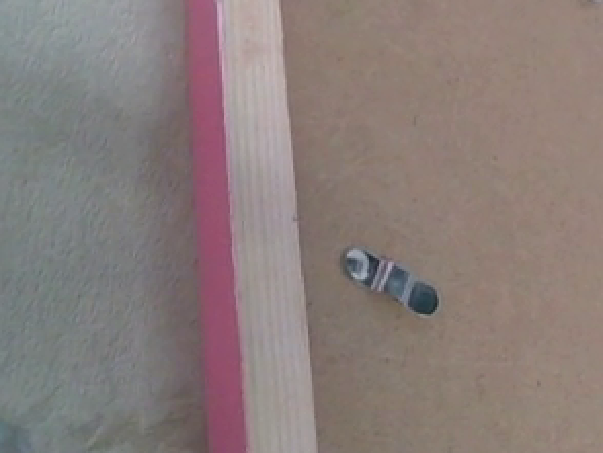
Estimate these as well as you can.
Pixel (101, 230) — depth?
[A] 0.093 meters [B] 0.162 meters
B
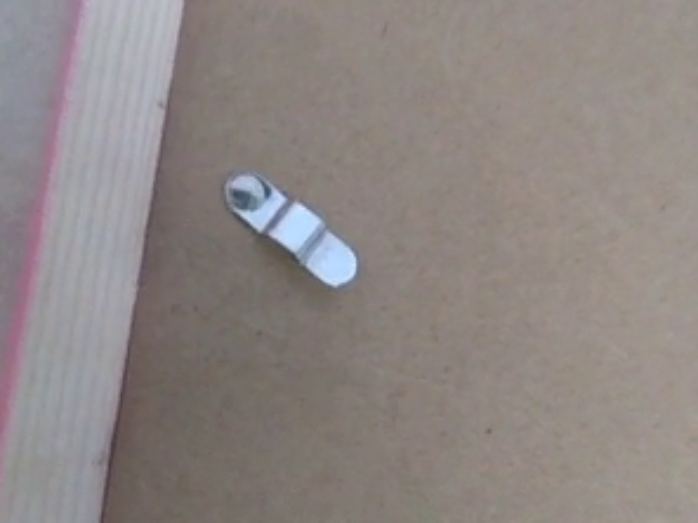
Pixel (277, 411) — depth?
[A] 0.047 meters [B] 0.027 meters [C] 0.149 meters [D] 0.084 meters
C
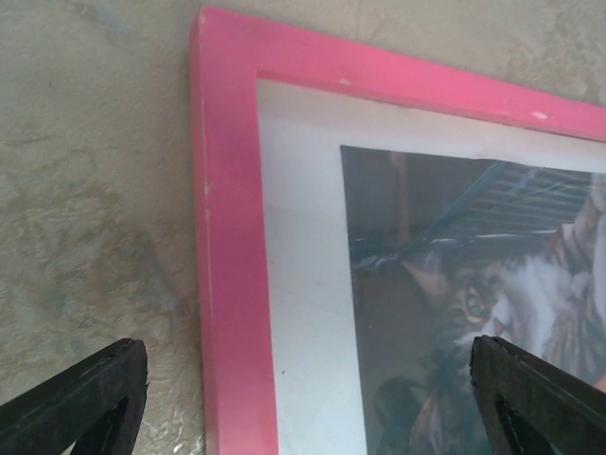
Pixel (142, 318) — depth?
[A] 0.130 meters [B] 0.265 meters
A
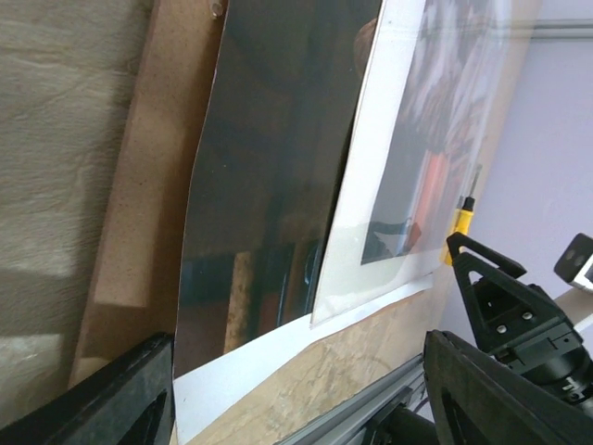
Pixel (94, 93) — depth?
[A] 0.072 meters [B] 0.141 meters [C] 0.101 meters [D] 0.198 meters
A
